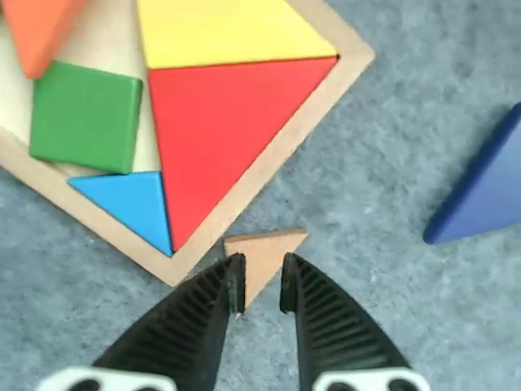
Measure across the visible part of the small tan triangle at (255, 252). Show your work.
Physical span ≈ 2.2 cm
Opposite edges: (235, 236), (277, 270)
Span in the image = √((277 − 235)² + (270 − 236)²) = 54 px
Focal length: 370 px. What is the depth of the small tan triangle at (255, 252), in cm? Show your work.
Depth = focal length × physical span / span in the image = 370 × 2.2 / 54 = 15.1 cm
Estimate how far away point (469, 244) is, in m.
0.165
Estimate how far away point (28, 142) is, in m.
0.140
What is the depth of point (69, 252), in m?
0.153
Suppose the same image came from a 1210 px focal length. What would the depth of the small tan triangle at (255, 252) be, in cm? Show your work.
Depth = focal length × physical span / span in the image = 1210 × 2.2 / 54 = 49.3 cm
